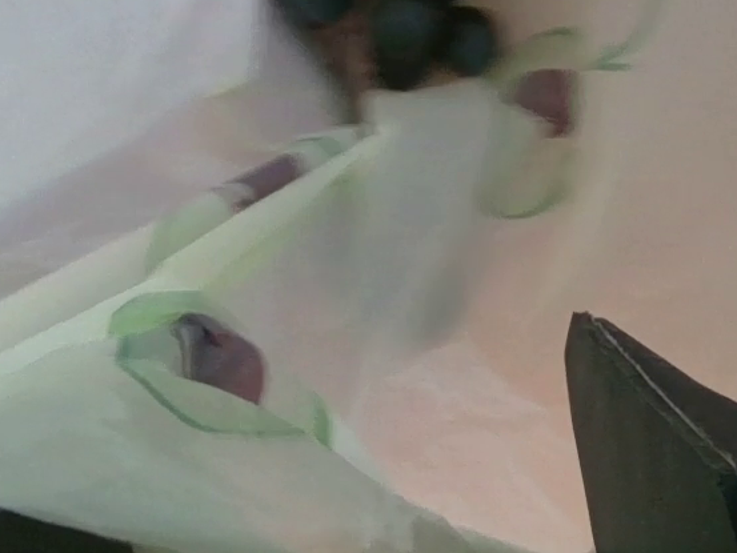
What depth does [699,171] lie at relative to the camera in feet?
0.736

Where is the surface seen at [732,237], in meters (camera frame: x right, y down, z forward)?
(0.096, -0.010, 0.224)

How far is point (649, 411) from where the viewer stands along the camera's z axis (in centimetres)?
9.8

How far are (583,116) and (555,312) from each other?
53 mm

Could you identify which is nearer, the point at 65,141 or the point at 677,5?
the point at 677,5

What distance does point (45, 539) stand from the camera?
0.079 m

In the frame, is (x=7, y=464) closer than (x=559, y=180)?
Yes

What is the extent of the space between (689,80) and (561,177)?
43 mm

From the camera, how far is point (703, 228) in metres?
0.225

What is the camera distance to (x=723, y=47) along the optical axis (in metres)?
0.223

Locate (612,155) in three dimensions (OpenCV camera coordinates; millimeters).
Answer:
(65, -32, 226)

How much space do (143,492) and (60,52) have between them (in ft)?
0.631

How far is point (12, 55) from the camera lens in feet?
0.869

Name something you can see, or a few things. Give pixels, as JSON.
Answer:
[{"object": "bag", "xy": [392, 537]}]

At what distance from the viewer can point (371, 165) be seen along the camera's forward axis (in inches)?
8.92

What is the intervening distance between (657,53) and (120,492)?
184 mm

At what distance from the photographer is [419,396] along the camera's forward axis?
0.751 ft
